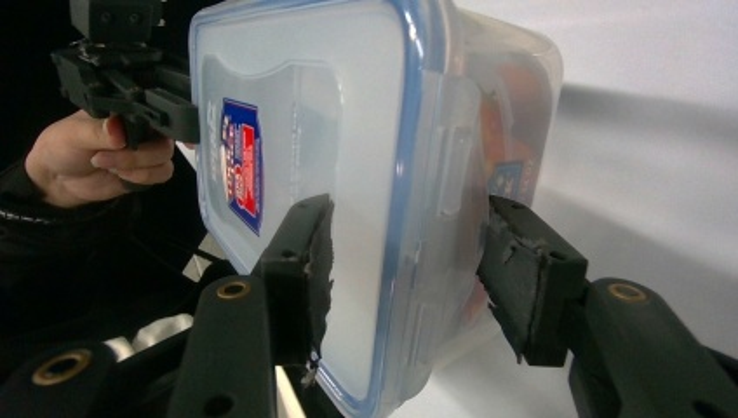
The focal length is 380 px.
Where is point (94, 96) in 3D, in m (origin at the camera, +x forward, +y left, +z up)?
(0.229, 0.167, 0.068)

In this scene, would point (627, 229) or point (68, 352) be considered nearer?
point (68, 352)

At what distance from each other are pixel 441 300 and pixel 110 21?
0.300 m

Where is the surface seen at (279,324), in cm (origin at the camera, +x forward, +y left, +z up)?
(7.3, 1.7, -2.2)

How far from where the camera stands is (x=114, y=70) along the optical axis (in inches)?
10.06

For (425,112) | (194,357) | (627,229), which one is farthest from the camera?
(627,229)

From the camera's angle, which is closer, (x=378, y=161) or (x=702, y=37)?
(x=378, y=161)

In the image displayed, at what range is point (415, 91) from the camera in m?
0.076

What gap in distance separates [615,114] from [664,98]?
0.016 metres

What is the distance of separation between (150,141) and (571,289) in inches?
12.44

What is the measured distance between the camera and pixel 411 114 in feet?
0.257

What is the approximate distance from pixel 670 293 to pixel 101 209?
0.437 metres

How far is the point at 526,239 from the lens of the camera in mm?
79

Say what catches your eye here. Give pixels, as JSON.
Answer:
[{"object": "box", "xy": [348, 131]}]

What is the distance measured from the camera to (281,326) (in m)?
0.074

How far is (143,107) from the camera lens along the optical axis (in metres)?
0.229

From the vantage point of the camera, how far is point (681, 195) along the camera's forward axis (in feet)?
0.414

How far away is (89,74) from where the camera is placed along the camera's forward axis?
0.239m
